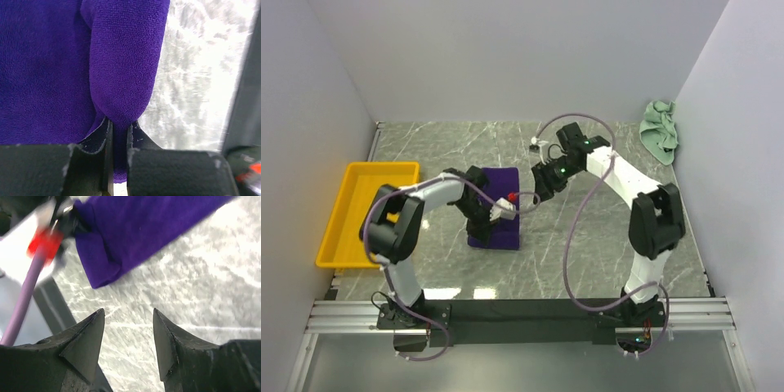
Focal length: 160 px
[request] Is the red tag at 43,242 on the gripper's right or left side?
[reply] left
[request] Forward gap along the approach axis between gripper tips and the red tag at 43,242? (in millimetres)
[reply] 39
